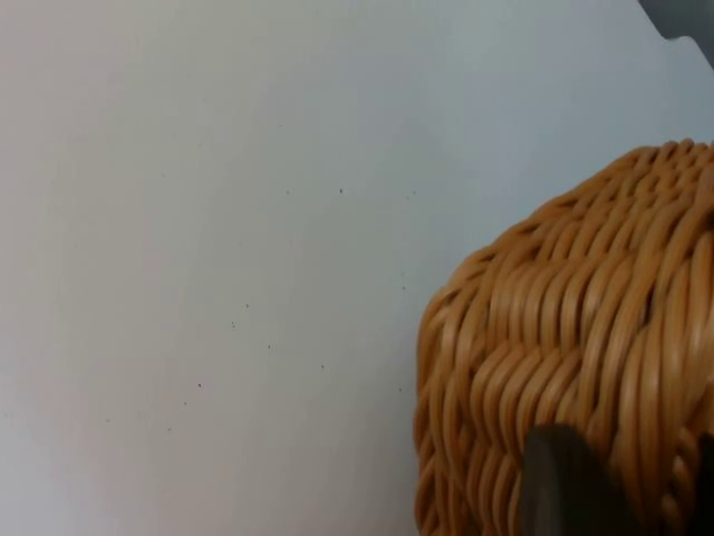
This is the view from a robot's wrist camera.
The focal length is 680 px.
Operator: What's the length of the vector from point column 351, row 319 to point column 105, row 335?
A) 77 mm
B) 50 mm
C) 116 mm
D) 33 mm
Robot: C
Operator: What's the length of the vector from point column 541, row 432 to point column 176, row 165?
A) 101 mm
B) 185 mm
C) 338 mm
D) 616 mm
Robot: B
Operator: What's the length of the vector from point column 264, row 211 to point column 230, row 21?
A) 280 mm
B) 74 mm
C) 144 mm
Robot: B
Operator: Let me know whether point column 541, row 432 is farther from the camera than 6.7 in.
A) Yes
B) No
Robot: B
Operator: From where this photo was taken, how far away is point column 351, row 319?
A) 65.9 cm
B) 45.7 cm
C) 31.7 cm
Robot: C
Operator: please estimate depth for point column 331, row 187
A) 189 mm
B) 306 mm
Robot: B
